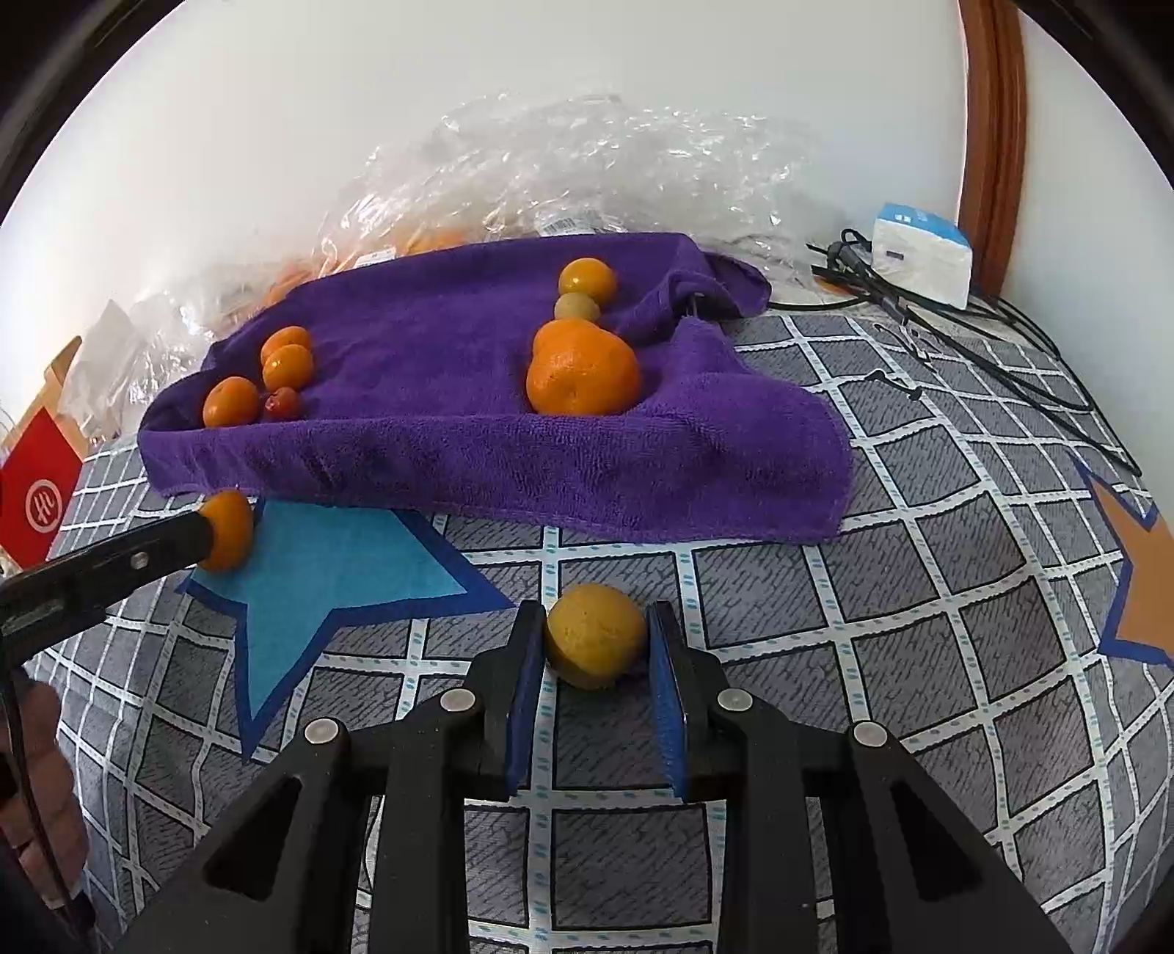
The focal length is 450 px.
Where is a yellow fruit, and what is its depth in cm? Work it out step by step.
Location: (596, 635)
Edges: (596, 583), (596, 690)
Apparent size = 690 - 583 = 107 px
Physical size: about 2.7 cm
Depth = focal length * physical size / apparent size = 450 * 2.7 / 107 = 11.4 cm
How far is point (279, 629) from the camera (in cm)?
13.3
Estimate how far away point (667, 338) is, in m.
0.197
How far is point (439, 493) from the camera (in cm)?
15.4
